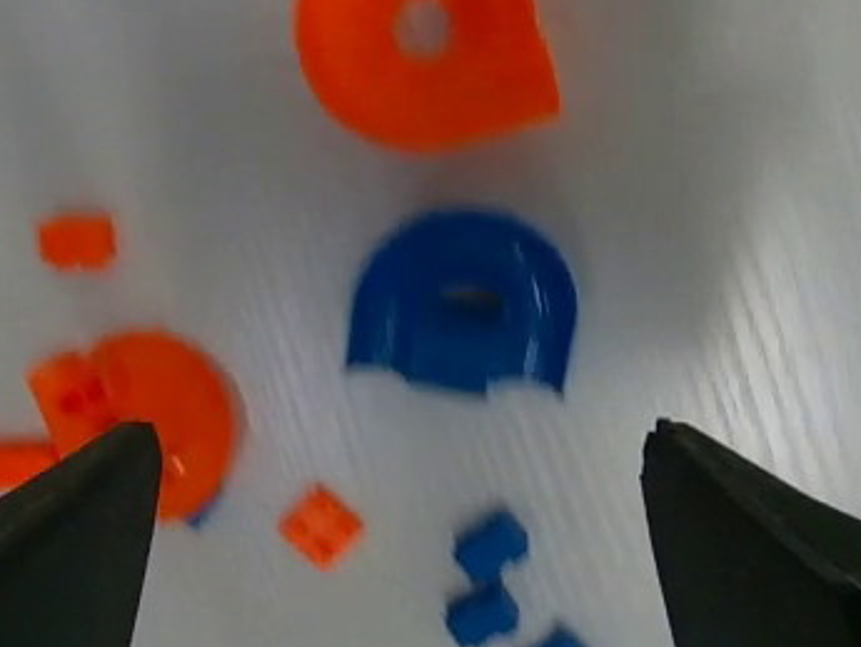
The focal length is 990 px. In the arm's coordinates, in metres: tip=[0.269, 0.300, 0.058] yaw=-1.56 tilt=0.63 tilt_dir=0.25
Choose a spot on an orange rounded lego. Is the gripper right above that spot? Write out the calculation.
Orange rounded lego: at (425, 53)
Spot straight below the gripper: (450, 337)
Offset right in the image ≈ -0.007 m
Offset up in the image ≈ 0.057 m
Image right, in the arm's axes = (cos(yaw), sin(yaw)) = (cos(-1.56), sin(-1.56)) = (0.011, -1.000)
Image up, in the arm's axes = (-sin(yaw), cos(yaw)) = (1.000, 0.011)
Move = offset right · image right + offset up · image up = -0.007 · (0.011, -1.000) + 0.057 · (1.000, 0.011) = (0.057, 0.008) m
Target = tip + move = (0.269, 0.300) + (0.057, 0.008) = (0.326, 0.308) m
Distance to move = √(0.057² + 0.008²) = 0.058 m
Lined up (within 0.02 m)? 0.058 ≥ 0.02, so no
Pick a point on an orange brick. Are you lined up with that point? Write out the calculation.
Orange brick: at (318, 528)
Spot straight below the gripper: (450, 337)
Offset right in the image ≈ -0.035 m
Offset up in the image ≈ -0.056 m
Image right, in the arm's axes = (cos(yaw), sin(yaw)) = (cos(-1.56), sin(-1.56)) = (0.011, -1.000)
Image up, in the arm's axes = (-sin(yaw), cos(yaw)) = (1.000, 0.011)
Move = offset right · image right + offset up · image up = -0.035 · (0.011, -1.000) + (-0.056) · (1.000, 0.011) = (-0.056, 0.034) m
Target = tip + move = (0.269, 0.300) + (-0.056, 0.034) = (0.213, 0.334) m
Distance to move = √((-0.056)² + 0.034²) = 0.066 m
Lined up (within 0.02 m)? 0.066 ≥ 0.02, so no
